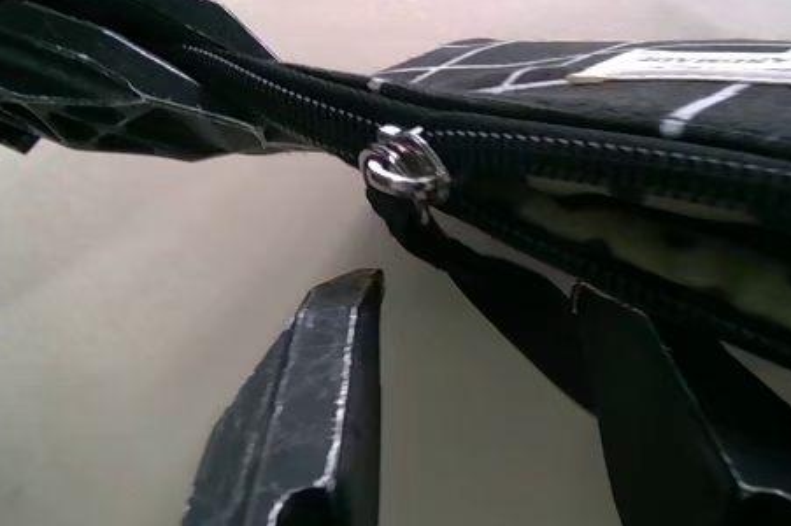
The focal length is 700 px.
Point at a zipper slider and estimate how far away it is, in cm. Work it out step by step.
Pixel: (402, 165)
Edge pixels: (370, 145), (449, 183)
Apparent size = sqrt((449 - 370)**2 + (183 - 145)**2) = 88 px
Real size ~ 1.1 cm
Distance = focal length * real size / apparent size = 700 * 1.1 / 88 = 8.8 cm
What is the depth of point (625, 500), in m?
0.080
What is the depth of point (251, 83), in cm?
10.4
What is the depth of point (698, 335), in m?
0.076
